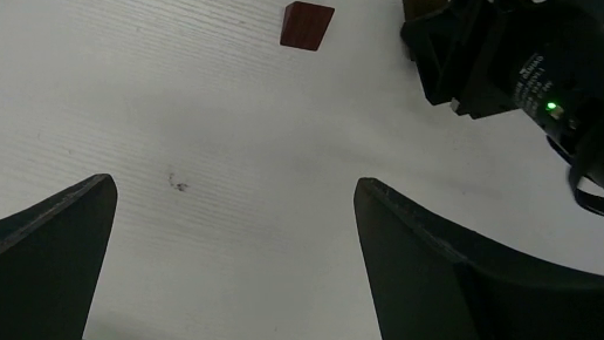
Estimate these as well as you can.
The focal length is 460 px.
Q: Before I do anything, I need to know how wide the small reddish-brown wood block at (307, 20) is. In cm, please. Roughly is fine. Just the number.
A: 3
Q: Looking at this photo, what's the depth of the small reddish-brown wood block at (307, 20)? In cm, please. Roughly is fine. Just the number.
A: 32
